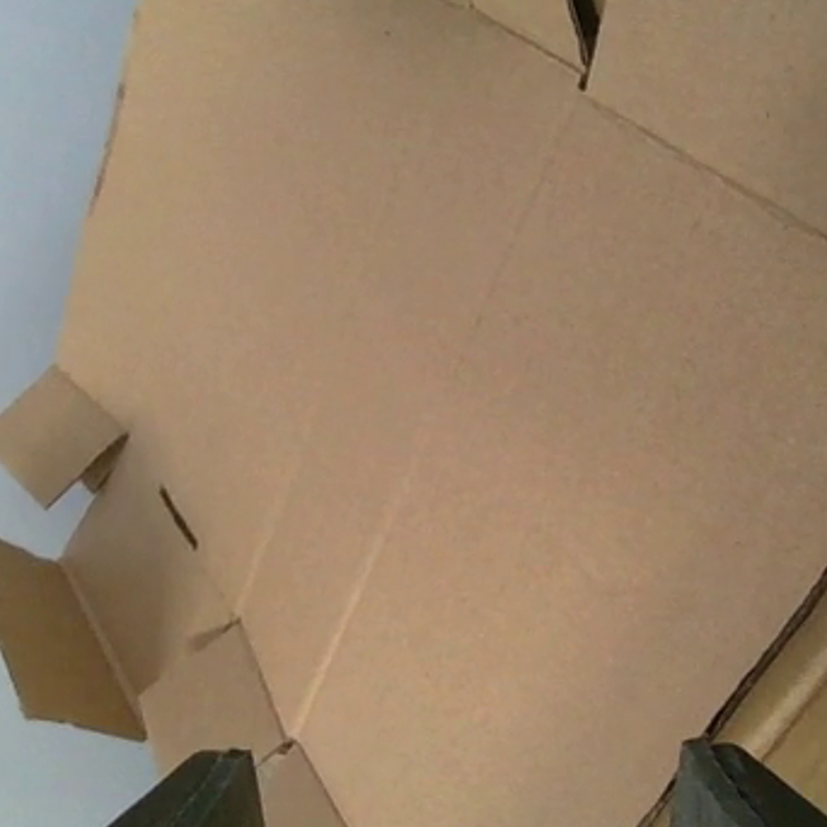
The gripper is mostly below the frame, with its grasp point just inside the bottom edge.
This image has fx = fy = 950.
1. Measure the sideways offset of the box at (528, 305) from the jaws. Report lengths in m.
0.011 m to the right
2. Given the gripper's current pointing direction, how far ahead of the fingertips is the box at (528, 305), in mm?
103 mm
